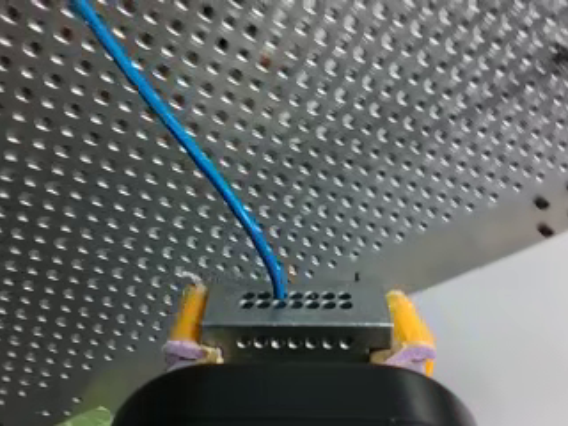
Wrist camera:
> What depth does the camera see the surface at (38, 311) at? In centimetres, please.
40.7 centimetres.
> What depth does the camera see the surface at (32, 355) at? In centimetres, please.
43.4 centimetres.
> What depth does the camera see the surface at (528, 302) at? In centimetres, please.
50.1 centimetres.
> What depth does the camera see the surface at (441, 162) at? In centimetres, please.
40.4 centimetres.
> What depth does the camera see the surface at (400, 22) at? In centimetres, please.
34.4 centimetres.
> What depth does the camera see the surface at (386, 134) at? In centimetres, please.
38.8 centimetres.
